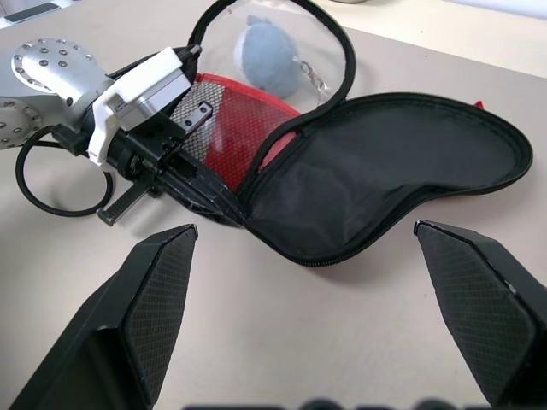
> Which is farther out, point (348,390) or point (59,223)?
Point (59,223)
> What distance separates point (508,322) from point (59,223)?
About 33.2 cm
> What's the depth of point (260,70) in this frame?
About 32.8 cm
